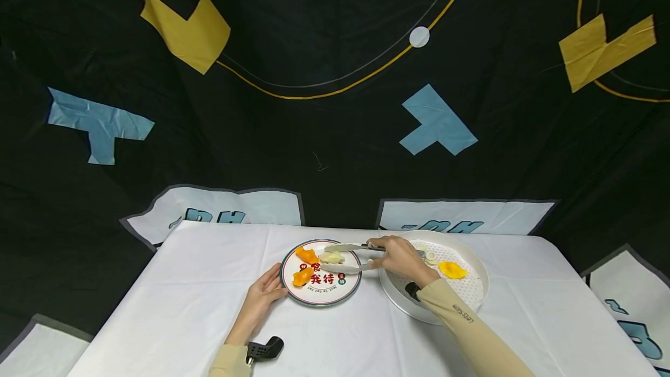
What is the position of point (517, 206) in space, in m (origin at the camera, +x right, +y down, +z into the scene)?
(0.445, 0.050, 0.624)

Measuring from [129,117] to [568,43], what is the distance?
71.0 cm

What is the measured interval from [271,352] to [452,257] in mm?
450

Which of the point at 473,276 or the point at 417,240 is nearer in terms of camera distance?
the point at 473,276

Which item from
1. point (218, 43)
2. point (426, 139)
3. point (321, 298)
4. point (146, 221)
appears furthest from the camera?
point (146, 221)

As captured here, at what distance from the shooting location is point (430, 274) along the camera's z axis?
0.45m

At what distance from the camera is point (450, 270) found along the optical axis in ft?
1.93

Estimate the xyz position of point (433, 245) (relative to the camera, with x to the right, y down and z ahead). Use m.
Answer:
(0.248, 0.160, 0.651)

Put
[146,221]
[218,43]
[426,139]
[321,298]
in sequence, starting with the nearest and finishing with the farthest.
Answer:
[218,43] → [426,139] → [321,298] → [146,221]

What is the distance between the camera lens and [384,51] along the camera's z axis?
1.236 feet

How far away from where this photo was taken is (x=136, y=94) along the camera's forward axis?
467mm

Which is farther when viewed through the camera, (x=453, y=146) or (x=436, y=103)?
(x=453, y=146)

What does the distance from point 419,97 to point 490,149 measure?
0.20 metres

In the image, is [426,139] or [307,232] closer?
[426,139]

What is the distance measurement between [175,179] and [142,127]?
5.68 inches

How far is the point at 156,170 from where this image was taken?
55.5 cm

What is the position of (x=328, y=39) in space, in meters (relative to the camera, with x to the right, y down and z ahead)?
(-0.008, -0.227, 0.358)

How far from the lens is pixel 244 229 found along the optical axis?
0.69m

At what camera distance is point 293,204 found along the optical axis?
0.65 m

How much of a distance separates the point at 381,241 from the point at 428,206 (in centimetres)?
16.7

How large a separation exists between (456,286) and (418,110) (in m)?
0.43

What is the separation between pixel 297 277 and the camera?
564 mm

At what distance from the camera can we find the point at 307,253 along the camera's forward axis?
0.61 metres
